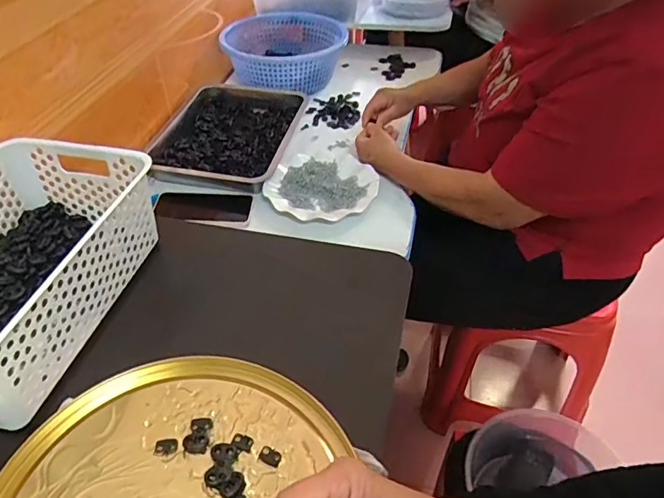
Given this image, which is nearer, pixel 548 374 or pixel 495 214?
pixel 495 214

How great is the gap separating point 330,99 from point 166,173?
44.3 centimetres

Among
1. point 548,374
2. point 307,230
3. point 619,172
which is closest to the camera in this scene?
point 619,172

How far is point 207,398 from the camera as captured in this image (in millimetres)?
450

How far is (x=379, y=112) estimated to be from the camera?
930mm

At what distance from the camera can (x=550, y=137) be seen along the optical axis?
66.7 cm

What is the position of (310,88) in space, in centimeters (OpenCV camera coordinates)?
(-5.1, -36.5, 114.1)

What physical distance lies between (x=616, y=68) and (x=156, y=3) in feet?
3.509

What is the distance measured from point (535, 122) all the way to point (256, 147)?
1.580ft

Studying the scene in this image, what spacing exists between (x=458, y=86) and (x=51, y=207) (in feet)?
2.753

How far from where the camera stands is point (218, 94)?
106.3 centimetres

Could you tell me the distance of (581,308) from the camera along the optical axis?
87.2 centimetres

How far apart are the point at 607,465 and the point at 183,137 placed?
36.72 inches

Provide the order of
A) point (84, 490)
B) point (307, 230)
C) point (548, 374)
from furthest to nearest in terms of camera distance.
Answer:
point (548, 374) → point (307, 230) → point (84, 490)

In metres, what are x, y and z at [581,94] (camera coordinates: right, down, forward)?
(0.297, -0.184, 0.620)

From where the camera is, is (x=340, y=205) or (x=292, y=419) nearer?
(x=292, y=419)

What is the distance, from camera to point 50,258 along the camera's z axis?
56.8cm

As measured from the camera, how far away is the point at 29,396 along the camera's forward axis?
43.0 cm

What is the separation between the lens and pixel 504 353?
135.9 centimetres

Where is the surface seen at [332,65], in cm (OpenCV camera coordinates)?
(-0.2, -41.8, 115.1)

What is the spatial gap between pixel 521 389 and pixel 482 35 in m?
1.058

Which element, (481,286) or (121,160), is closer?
(121,160)

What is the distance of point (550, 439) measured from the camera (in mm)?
841
